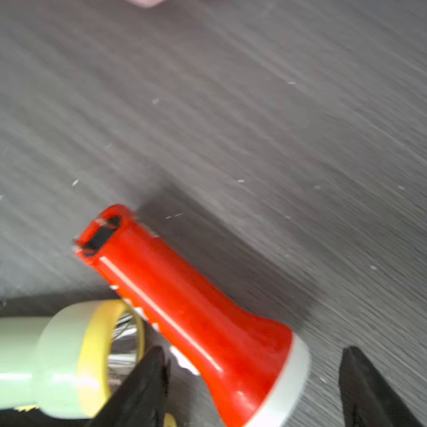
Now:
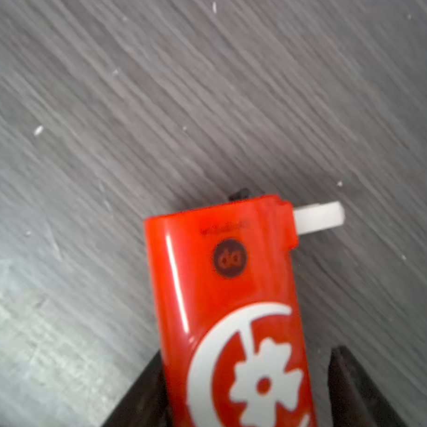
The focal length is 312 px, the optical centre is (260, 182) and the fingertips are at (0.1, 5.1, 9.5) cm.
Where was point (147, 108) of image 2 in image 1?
[128, 160]
